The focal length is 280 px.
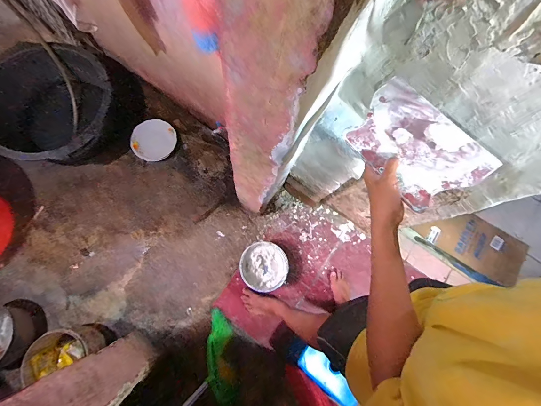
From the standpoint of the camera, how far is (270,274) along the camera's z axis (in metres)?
1.263

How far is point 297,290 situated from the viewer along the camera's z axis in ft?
4.162

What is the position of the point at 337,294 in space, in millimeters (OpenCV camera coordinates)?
(294, 402, 1269)

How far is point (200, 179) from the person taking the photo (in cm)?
142.3

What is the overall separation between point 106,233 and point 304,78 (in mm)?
1343

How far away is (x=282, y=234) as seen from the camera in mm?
1321

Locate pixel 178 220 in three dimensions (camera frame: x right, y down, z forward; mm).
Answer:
(-446, 84, 1364)

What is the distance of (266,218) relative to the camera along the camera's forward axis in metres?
1.322

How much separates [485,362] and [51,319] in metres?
1.523

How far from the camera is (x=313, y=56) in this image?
0.978 feet

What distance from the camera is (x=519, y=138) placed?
500mm

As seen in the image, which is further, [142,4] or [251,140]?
[142,4]

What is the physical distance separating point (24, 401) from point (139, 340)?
0.562 metres

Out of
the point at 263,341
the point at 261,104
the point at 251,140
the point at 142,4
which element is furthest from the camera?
the point at 263,341

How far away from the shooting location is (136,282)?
129.0cm

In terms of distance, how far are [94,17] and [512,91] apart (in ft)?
4.786

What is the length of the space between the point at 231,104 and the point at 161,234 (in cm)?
99.7

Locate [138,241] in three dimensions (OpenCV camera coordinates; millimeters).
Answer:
(-622, 179, 1330)

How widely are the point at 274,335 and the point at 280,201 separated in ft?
1.888

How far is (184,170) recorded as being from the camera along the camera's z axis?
4.724ft

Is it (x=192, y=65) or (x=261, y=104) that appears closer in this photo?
(x=261, y=104)

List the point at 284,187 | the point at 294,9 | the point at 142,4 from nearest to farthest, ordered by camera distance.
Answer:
the point at 294,9, the point at 142,4, the point at 284,187

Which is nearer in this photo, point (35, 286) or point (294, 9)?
point (294, 9)
